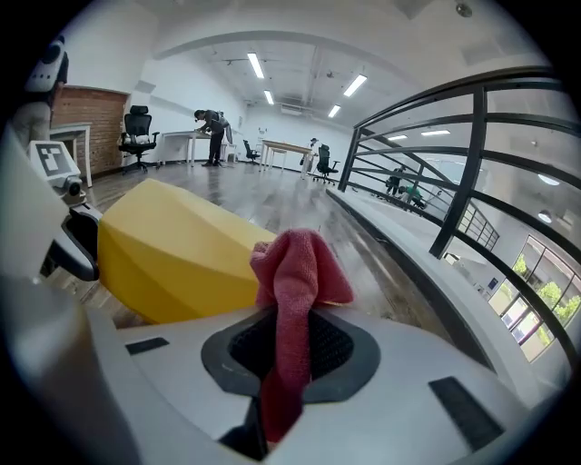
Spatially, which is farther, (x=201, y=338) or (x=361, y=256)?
(x=361, y=256)

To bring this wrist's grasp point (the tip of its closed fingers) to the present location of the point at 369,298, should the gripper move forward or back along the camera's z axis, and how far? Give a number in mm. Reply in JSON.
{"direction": "forward", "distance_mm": 229}

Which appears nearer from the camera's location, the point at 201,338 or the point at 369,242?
the point at 201,338

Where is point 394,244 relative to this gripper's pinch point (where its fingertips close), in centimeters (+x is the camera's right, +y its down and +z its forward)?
(48.8, 0.1, 46.3)

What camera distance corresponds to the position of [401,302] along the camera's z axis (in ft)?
1.076

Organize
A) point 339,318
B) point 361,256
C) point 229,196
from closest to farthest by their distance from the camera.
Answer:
1. point 339,318
2. point 361,256
3. point 229,196

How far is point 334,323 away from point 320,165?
4.273 metres

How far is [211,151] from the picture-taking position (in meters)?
2.539

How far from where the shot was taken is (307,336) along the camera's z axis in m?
0.077

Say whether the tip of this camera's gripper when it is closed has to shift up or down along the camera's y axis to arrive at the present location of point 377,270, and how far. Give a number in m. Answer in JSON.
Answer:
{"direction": "down", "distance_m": 0.086}

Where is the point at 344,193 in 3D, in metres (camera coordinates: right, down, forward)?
(0.615, -0.481, 1.576)

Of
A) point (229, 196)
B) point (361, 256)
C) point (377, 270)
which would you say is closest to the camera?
point (377, 270)

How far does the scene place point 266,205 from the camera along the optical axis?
850mm

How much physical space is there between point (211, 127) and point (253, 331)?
141.32 inches

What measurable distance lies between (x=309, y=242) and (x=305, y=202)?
42.20 inches

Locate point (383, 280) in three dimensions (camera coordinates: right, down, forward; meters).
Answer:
(0.312, 0.163, 0.415)

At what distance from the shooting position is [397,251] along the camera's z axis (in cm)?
54.4

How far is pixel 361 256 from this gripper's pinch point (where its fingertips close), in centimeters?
51.5

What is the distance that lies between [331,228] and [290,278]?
0.684 m

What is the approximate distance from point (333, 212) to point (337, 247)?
22.20 inches

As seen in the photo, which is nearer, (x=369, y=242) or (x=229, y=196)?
(x=369, y=242)

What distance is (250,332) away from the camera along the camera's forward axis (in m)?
0.061

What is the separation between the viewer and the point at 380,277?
0.426 meters

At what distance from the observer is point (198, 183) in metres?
1.091

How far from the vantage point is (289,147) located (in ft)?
9.657

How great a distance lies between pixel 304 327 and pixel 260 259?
55 mm

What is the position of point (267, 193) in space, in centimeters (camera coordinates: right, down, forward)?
(-23.1, -34.4, 115.2)
